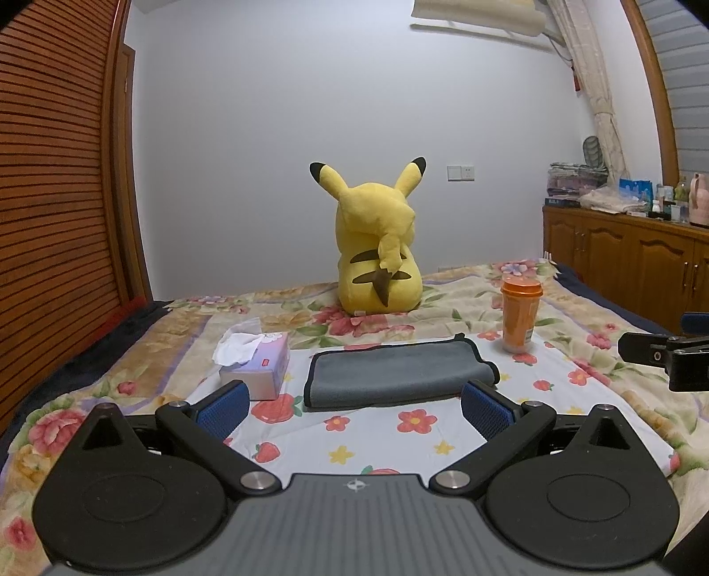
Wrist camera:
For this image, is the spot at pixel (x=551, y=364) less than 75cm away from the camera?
Yep
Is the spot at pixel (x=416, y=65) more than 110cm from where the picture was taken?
Yep
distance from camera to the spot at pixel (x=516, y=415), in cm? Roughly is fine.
Roughly 9cm from the viewpoint.
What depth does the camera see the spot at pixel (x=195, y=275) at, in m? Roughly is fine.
The depth is 1.88m.
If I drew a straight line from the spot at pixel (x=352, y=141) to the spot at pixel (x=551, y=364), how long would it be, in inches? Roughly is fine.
Just about 65in.
